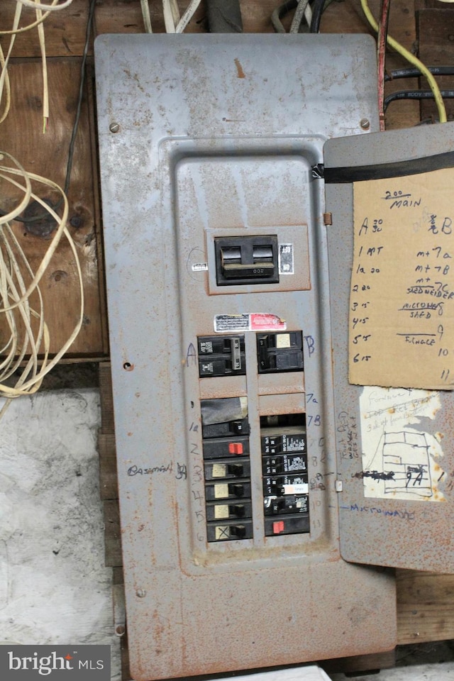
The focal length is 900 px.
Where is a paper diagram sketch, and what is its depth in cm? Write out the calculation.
Location: (399, 444)
Edge pixels: (391, 389), (408, 499)
Size in the image = √((408 - 391)² + (499 - 389)²) = 111 px
Physical size ≈ 14.1 cm
Depth = focal length · physical size / size in the image = 900 · 14.1 / 111 = 114.3 cm
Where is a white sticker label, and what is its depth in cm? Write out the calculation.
Location: (248, 323)
Edge pixels: (213, 323), (286, 323)
Size in the image = 286 - 213 = 73 px
Physical size ≈ 9.1 cm
Depth = focal length · physical size / size in the image = 900 · 9.1 / 73 = 112.2 cm
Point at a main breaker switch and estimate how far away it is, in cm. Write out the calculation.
Location: (246, 259)
Edge pixels: (216, 260), (277, 259)
Size in the image = √((277 - 216)² + (260 - 259)²) = 61 px
Physical size ≈ 7.8 cm
Depth = focal length · physical size / size in the image = 900 · 7.8 / 61 = 115.1 cm
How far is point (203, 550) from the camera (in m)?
1.15
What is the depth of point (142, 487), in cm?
113.3
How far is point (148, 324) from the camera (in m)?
1.13
